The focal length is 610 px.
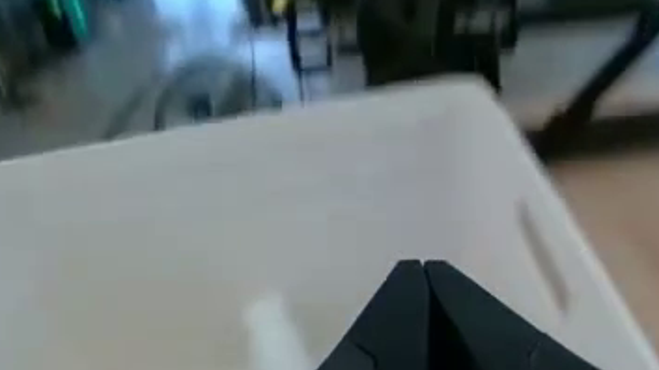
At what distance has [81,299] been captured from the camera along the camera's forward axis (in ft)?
1.48

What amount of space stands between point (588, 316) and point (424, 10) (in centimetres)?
28.9

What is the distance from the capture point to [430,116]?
0.39 m

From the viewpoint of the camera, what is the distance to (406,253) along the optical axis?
0.43 meters

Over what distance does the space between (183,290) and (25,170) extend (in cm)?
13.5

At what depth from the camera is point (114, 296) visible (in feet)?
1.48

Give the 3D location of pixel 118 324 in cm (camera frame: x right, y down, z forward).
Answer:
(-15.8, 10.4, 46.4)

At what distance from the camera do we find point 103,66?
377.2 centimetres

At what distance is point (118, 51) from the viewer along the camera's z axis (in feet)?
12.85

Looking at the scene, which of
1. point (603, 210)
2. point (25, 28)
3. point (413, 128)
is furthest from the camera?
point (25, 28)

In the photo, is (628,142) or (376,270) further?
(628,142)

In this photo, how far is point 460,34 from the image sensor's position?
48.1 centimetres

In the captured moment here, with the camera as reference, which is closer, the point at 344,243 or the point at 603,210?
the point at 344,243

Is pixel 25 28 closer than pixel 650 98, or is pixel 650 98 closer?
pixel 650 98

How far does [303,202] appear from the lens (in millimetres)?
413

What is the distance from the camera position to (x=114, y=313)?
459 mm

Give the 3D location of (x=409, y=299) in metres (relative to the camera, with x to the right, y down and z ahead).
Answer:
(0.012, 0.017, 0.088)

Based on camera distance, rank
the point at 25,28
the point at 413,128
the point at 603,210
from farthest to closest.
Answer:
the point at 25,28 > the point at 603,210 > the point at 413,128

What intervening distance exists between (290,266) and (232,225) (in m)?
0.05

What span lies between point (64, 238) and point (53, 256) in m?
0.02

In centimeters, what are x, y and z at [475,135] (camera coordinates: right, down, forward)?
(9.3, -3.1, 37.9)

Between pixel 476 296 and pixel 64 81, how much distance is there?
13.050 ft
